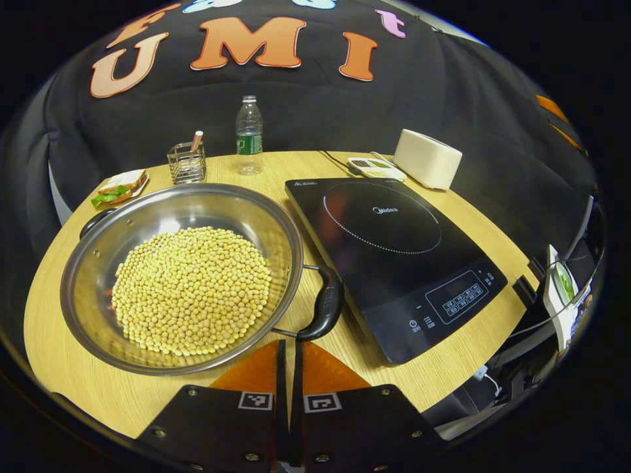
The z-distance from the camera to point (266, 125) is 63.2 cm.
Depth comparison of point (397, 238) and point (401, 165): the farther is point (401, 165).
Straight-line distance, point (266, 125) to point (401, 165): 48.7 cm.
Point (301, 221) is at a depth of 34.4 cm.
